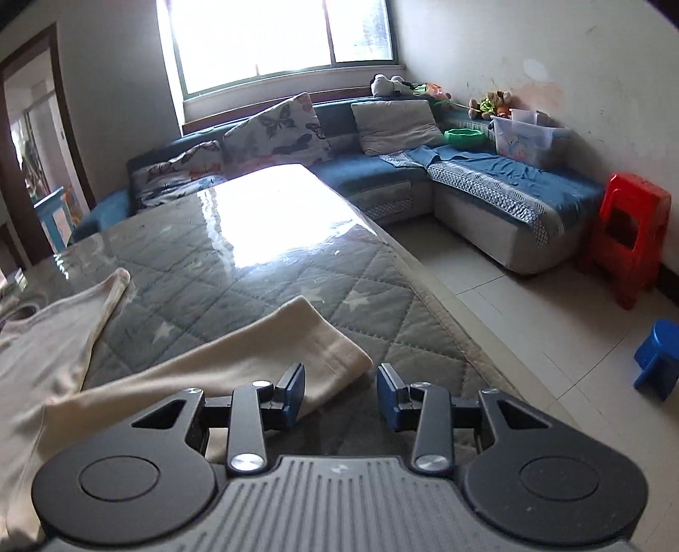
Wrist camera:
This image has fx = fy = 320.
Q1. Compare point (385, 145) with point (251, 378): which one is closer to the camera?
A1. Point (251, 378)

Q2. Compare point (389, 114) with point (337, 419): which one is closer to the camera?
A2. Point (337, 419)

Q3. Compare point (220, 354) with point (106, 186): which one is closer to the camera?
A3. Point (220, 354)

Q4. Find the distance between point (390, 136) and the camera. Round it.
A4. 189cm

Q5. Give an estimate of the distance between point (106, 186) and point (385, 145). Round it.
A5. 196cm

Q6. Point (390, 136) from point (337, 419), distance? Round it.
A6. 209cm

